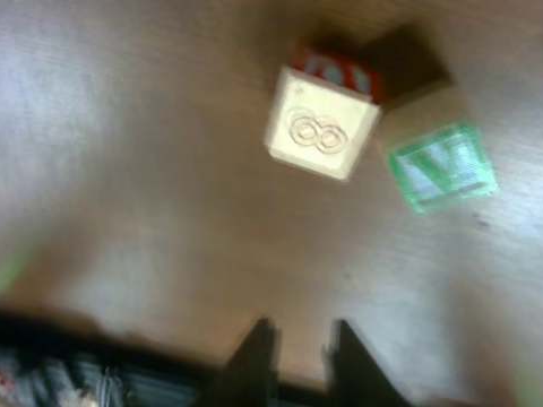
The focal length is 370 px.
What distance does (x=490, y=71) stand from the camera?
0.403 feet

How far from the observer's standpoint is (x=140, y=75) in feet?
0.506

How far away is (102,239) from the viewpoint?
0.756ft

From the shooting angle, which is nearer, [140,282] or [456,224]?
[456,224]

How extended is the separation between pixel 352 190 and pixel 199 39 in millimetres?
90

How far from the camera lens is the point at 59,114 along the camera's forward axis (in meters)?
0.176

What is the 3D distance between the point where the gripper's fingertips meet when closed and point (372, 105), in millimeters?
70

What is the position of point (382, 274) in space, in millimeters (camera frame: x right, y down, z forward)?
(62, 39, 199)

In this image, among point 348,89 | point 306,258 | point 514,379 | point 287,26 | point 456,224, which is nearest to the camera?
point 348,89

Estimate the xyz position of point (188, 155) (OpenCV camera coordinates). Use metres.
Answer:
(-0.038, -0.023, 0.176)

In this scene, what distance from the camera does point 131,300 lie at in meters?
0.270

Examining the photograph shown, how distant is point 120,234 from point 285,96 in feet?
0.503

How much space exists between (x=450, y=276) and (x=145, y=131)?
0.559ft

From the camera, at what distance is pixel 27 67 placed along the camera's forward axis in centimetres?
16.4

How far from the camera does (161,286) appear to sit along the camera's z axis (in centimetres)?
25.0

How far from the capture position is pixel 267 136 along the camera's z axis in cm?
16.0

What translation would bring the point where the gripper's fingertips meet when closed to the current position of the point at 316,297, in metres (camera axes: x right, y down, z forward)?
(0.020, 0.024, 0.130)

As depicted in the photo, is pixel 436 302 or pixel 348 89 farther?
pixel 436 302

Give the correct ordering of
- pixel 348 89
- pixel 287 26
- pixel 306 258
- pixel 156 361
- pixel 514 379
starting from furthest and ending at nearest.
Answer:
pixel 156 361
pixel 514 379
pixel 306 258
pixel 287 26
pixel 348 89

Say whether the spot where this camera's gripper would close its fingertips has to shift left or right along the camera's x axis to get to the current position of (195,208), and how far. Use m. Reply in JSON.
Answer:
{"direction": "left", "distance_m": 0.047}

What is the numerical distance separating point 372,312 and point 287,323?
0.194 ft

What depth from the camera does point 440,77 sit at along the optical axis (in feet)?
0.421

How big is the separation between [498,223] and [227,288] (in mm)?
159

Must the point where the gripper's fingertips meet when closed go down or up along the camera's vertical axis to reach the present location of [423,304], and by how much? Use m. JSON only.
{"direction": "down", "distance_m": 0.025}

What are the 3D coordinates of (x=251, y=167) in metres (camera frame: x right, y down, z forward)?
(-0.009, -0.017, 0.172)

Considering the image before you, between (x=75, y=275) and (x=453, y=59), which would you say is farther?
(x=75, y=275)

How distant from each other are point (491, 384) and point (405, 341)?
0.262 ft
